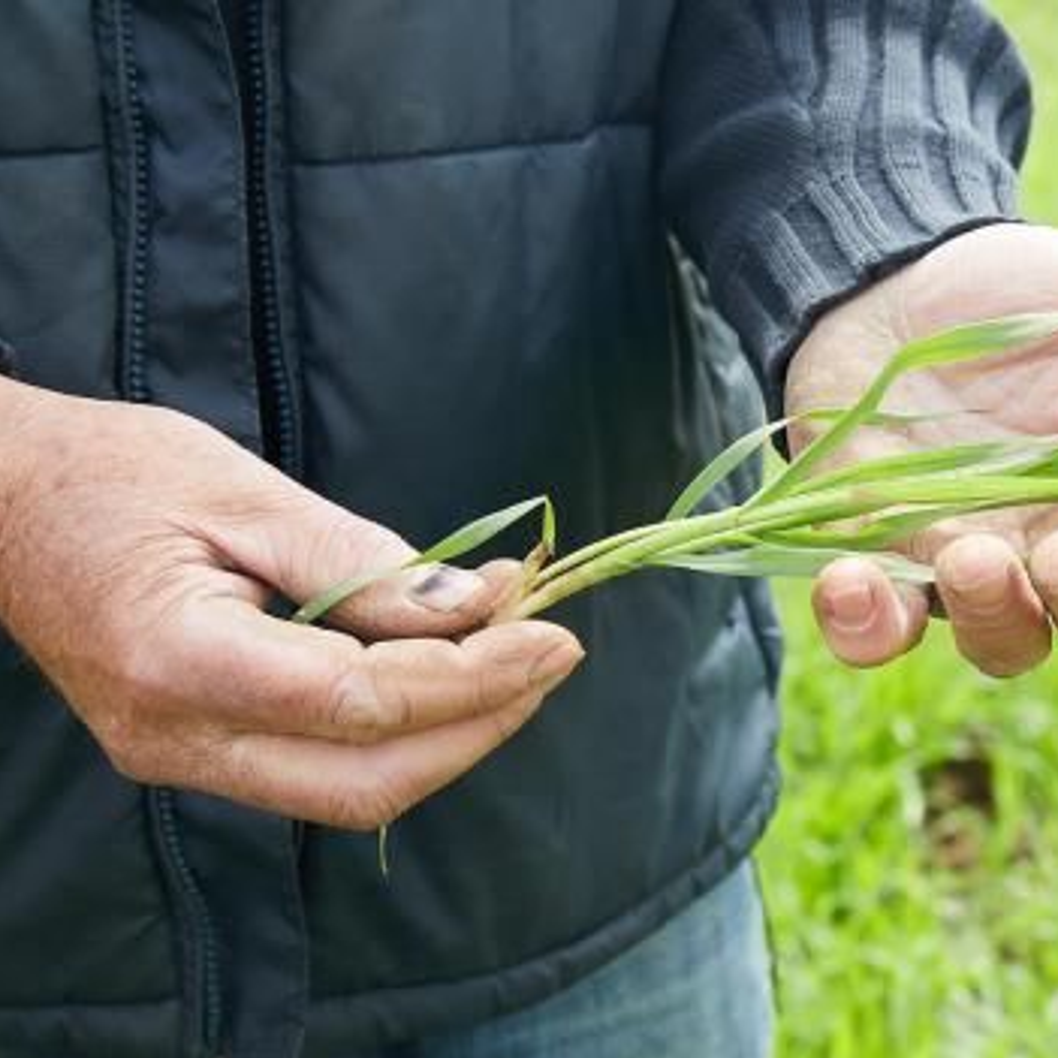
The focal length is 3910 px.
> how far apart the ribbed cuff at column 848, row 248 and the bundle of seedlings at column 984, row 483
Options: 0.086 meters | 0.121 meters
0.086 meters
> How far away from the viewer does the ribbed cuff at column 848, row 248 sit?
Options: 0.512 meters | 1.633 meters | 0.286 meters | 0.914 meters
0.914 meters
